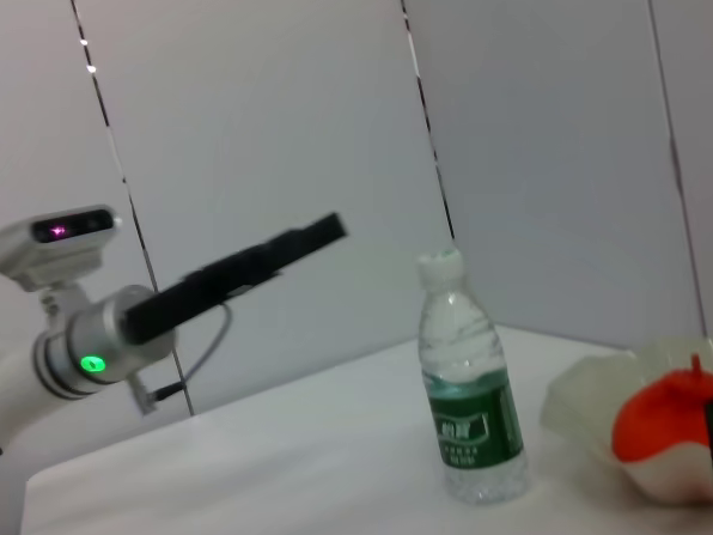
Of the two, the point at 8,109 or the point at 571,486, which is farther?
the point at 8,109

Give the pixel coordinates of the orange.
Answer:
[668, 418]

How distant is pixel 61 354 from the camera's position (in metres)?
0.51

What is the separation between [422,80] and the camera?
3.258 ft

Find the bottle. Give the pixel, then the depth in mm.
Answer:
(468, 396), 495 mm

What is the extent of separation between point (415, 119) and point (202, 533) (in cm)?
62.6

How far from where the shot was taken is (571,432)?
50.0cm

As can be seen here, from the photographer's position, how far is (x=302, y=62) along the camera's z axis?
93.4 centimetres

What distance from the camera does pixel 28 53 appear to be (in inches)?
32.08

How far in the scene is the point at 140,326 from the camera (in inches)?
19.26

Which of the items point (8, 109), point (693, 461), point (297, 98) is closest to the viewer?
point (693, 461)

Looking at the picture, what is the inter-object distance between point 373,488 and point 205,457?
238mm

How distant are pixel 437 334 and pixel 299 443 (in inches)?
11.16

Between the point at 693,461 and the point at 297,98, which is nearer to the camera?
the point at 693,461

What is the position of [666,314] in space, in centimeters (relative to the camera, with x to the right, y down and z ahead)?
(29.8, 4.5, 69.8)

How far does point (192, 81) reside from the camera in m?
0.88

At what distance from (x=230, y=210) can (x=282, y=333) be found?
0.18 meters

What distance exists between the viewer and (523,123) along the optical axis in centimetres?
81.8

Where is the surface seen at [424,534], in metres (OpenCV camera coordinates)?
(0.046, 0.183, 0.497)

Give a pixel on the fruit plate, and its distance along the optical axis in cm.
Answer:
(582, 396), 55.4 cm
